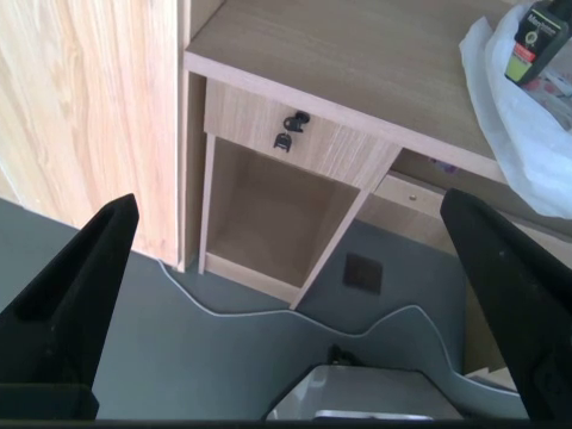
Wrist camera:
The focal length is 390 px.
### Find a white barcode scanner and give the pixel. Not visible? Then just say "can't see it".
can't see it

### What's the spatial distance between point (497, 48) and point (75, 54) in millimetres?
about 566 millimeters

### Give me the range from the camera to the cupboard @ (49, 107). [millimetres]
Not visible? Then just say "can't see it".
about 628 millimeters

